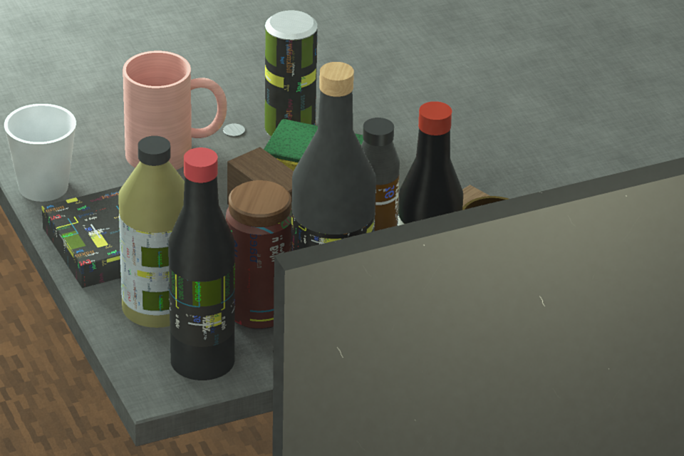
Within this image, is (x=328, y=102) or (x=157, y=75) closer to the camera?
(x=328, y=102)

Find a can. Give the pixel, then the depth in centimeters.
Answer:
[290, 69], 284.5 centimeters

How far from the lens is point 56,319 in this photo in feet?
13.256

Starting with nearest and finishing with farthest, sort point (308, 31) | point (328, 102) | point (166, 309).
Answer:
point (328, 102) < point (166, 309) < point (308, 31)

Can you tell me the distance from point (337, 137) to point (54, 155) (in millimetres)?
400

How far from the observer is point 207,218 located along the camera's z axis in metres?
2.498

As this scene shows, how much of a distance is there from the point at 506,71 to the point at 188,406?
65.3 cm

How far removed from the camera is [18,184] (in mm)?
2814

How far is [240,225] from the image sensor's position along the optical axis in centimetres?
258.5

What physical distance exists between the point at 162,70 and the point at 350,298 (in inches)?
33.90

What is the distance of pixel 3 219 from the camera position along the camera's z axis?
4.235 m

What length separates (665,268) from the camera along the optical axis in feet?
7.096

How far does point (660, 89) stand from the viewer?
300.1 cm

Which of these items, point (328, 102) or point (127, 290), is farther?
point (127, 290)

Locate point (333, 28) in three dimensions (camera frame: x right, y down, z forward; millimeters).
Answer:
(-9, -220, 3086)

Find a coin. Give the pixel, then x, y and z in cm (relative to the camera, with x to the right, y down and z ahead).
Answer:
(234, 130), at (-11.3, -10.1, 291.7)

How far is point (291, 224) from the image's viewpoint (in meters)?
2.559

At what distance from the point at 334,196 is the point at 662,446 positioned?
0.405 meters

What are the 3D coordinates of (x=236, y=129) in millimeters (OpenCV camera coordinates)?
(-110, -103, 2919)
